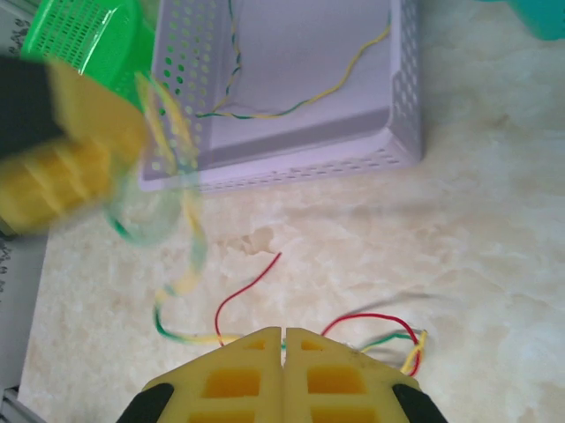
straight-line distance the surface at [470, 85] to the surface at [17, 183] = 27.4 cm
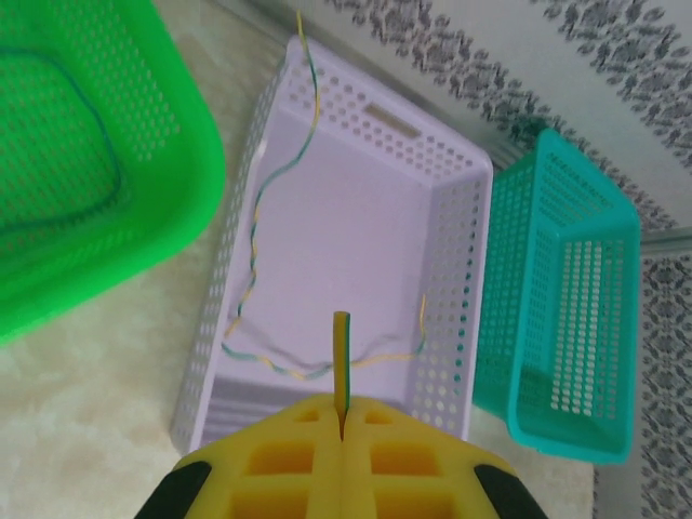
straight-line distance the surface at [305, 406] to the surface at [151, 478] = 29.8 cm
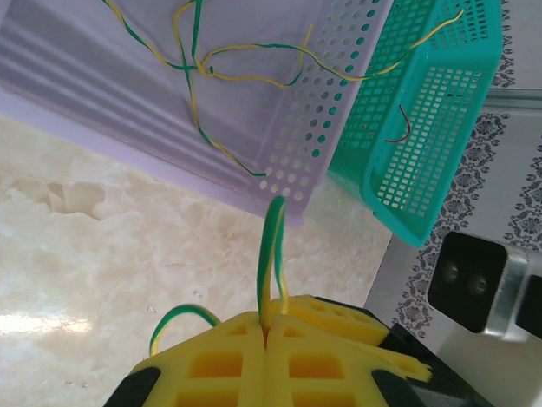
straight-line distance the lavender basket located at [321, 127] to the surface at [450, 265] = 19.3 cm
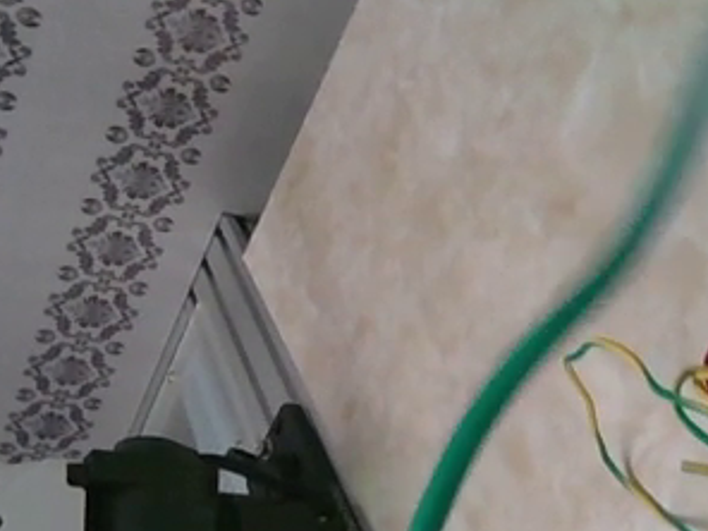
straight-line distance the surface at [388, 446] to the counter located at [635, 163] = 19.5 cm
